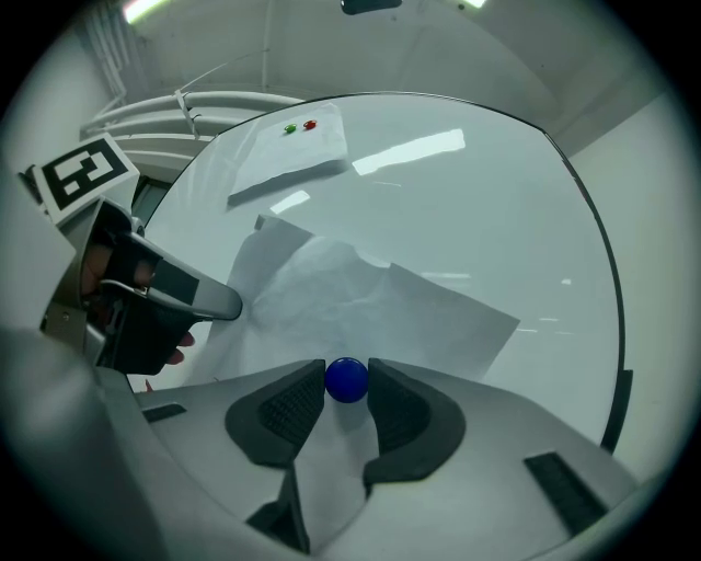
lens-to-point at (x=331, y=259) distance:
13.7 cm
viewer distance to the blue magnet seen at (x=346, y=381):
9.7 cm
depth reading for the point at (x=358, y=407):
10.3 cm
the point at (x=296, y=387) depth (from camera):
7.3 cm
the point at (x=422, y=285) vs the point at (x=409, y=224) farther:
The point at (x=409, y=224)
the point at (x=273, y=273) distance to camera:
14.0 cm
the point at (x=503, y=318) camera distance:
10.5 cm
